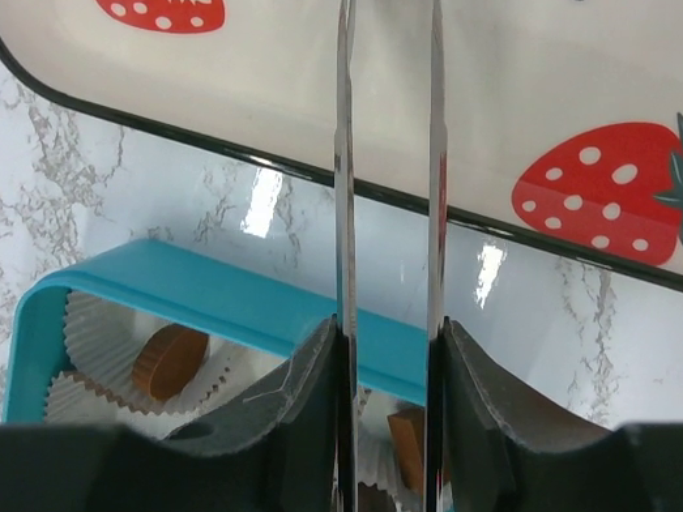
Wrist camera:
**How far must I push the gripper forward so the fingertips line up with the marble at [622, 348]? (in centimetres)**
3.9 centimetres

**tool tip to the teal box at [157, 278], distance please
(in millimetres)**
105 millimetres

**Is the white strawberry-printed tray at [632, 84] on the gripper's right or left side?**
Right

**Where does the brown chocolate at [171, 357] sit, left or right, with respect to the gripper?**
Left

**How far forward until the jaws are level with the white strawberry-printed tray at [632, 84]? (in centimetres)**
10.1 centimetres

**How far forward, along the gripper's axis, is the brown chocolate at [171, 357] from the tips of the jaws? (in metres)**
0.032 metres

